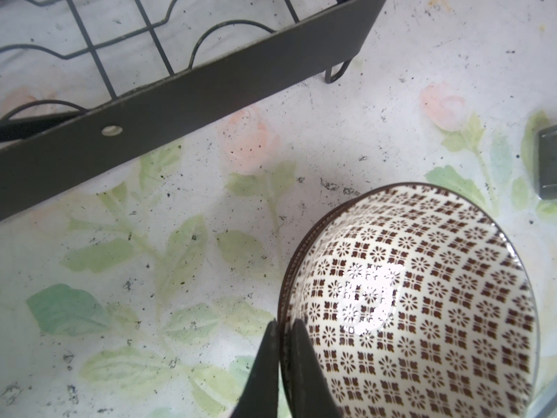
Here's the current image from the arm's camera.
The surface at (227, 360) is further than the white bowl near (431, 289) by how much (centimetres)? Digits only.
3.2
The surface at (510, 225) is further than the dish rack near (142, 119) by how much (centimetres)? Digits only.
6.7
The surface at (139, 339) is further than the surface at (386, 364) by how much (centimetres)? Digits only.
2.9
The surface at (192, 387) is further than the surface at (411, 216) by how much (centimetres)? Digits only.
4.4
What's the depth to the surface at (397, 18) (centimetres)? Digits only.
18.4
Length of the straight line joining the surface at (411, 216) and the dish rack near (142, 119) (centimetres)? Digits only.
14.3
Not the pixel distance, the real one: how far is the white bowl near (431, 289) from the surface at (397, 18) (centimetres)? Digits only.
19.6
